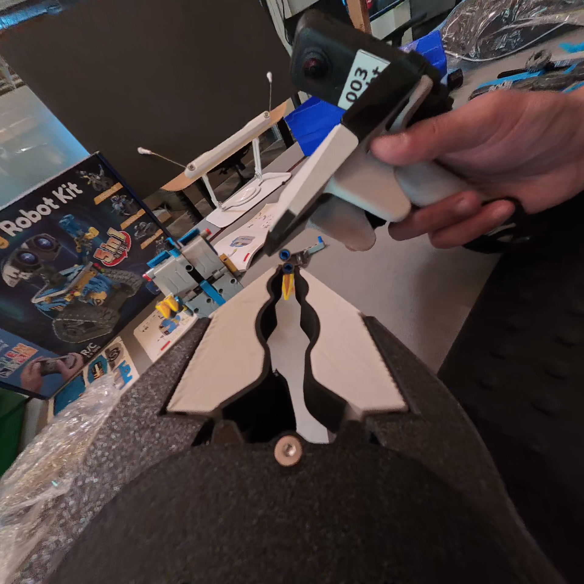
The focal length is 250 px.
Operator: Need the farther of pixel (481, 288) and pixel (52, 109) from the camera.
Robot: pixel (52, 109)
Operator: Which one is closer to the lens, pixel (448, 43) or pixel (270, 368), in this image?
Robot: pixel (270, 368)
Operator: Camera distance of pixel (357, 235)? Round it.
Robot: about 17 centimeters
Operator: How far does the camera sit from pixel (423, 43)? Round it.
Robot: about 51 centimeters
Operator: need distance pixel (52, 109) to pixel (448, 43)
Round it.
Robot: about 80 centimeters
Operator: Using depth, how far is pixel (270, 368) from pixel (423, 43)? Round it.
Robot: about 75 centimeters
Operator: From this vantage point, how far off is pixel (532, 146)? Round it.
Robot: about 14 centimeters
Operator: Can you estimate how far pixel (532, 146) is from pixel (481, 288)? Round it.
Robot: about 10 centimeters
